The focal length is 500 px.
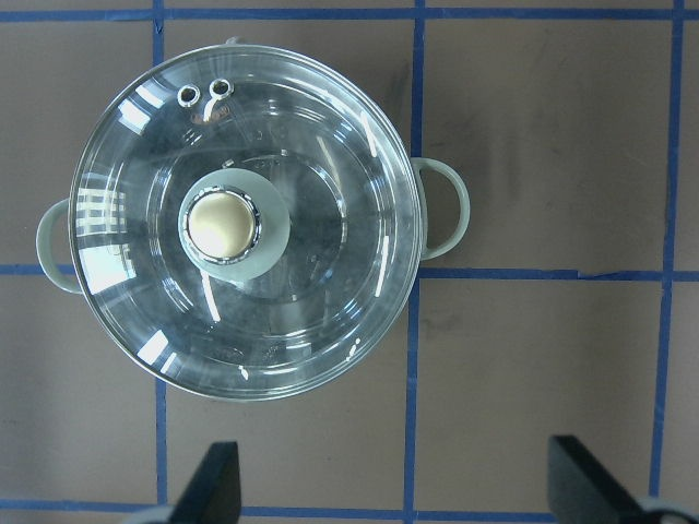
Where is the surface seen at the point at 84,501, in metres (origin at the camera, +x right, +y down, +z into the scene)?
(-0.271, 0.243, 0.501)

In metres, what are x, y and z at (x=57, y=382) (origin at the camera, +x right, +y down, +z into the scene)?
(-0.293, 0.122, 0.494)

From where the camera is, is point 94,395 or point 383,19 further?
point 94,395

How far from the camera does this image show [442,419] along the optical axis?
48.5 centimetres

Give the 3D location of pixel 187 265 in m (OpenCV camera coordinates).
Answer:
(-0.136, 0.006, 0.406)

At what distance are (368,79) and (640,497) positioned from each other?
47.7cm

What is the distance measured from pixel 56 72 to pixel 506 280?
466 mm

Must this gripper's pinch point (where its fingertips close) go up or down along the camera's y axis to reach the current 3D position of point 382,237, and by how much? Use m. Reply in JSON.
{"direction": "up", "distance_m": 0.076}

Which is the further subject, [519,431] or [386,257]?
[519,431]

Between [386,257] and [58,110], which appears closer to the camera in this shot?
[386,257]

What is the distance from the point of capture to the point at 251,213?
0.28m

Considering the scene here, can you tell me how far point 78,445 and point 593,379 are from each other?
0.51 meters

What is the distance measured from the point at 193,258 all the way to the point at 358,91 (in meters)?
0.15

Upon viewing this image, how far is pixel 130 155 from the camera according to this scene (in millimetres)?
359

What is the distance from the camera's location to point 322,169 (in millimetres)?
424

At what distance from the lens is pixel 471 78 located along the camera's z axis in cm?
46.1

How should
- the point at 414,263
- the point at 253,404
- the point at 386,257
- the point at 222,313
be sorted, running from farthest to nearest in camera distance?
the point at 253,404
the point at 222,313
the point at 386,257
the point at 414,263

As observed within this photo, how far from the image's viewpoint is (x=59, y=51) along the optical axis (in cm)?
47.0

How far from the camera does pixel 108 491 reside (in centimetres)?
50.0

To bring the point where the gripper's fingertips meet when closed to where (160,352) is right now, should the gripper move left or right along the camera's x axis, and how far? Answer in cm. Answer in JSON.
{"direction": "left", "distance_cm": 14.9}

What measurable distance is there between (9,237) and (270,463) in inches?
13.18

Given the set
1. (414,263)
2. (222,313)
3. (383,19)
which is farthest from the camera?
(383,19)

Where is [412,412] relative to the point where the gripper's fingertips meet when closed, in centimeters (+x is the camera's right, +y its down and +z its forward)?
(4.3, 8.8, 32.6)

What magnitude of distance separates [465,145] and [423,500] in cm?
34.3

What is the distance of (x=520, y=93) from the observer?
0.46 metres

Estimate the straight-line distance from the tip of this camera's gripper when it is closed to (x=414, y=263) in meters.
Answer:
0.19

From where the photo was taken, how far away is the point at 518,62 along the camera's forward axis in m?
0.46
